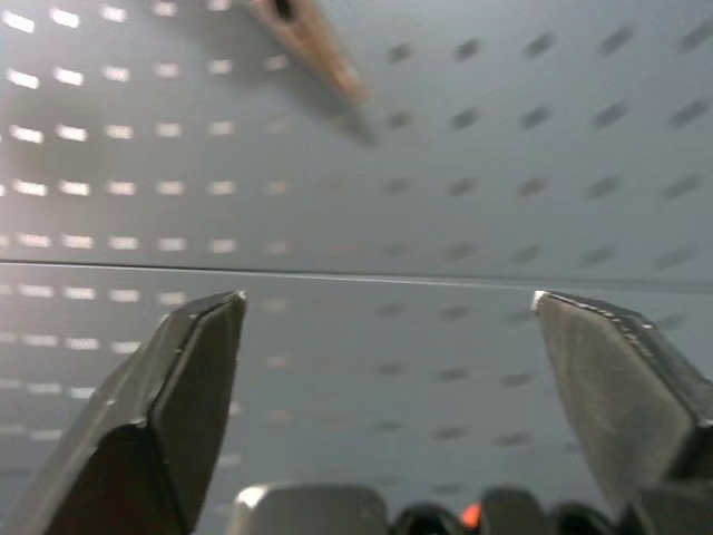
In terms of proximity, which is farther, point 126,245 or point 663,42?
point 126,245

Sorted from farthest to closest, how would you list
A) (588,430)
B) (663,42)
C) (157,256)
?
(157,256) > (663,42) > (588,430)

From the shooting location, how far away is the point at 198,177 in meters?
0.19

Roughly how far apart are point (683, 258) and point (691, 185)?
0.091ft

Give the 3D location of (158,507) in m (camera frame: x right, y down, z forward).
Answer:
(-0.029, 0.035, 0.064)

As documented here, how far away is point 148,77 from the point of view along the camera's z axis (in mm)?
188

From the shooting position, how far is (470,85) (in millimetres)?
170

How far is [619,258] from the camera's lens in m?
0.17

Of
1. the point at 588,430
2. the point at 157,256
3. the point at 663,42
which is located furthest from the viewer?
the point at 157,256

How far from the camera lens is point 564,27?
0.531 ft

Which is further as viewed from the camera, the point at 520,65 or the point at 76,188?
the point at 76,188

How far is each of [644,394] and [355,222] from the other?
0.437 feet

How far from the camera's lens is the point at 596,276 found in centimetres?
17.5

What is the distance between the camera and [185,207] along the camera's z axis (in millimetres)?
198

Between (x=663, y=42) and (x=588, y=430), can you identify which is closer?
(x=588, y=430)

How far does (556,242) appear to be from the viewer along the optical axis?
17.6cm

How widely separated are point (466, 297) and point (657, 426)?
12.0 centimetres

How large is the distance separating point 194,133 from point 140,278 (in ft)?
0.24

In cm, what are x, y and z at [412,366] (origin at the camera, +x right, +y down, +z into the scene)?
(2.5, 4.2, 19.3)

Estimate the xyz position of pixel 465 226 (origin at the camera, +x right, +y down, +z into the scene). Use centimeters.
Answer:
(4.5, -1.8, 18.1)

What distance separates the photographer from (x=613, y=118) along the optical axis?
0.17 m

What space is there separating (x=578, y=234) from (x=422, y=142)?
0.237 feet

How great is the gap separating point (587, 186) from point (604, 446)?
12.2cm
